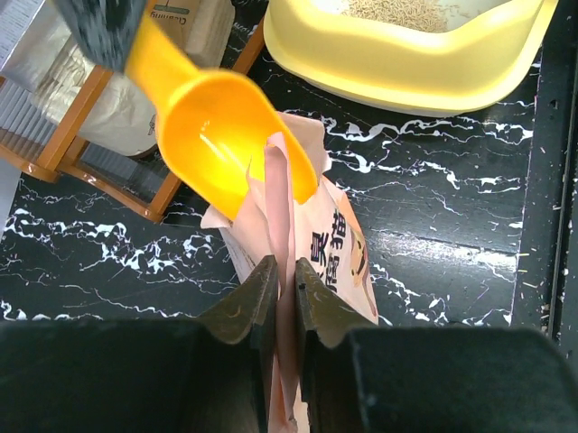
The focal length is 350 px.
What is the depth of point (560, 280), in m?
0.37
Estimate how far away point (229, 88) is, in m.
0.17
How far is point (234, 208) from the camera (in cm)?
19.2
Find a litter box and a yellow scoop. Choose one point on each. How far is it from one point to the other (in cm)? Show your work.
Litter box: at (454, 68), depth ≈ 30.3 cm
Yellow scoop: at (218, 121), depth ≈ 18.2 cm
Gap in the image plane ≈ 19.7 cm
Depth gap = 30.3 - 18.2 = 12.1 cm
Straight-line distance = √(gap in the image plane² + depth gap²) = √(19.7² + 12.1²) = 23.1 cm
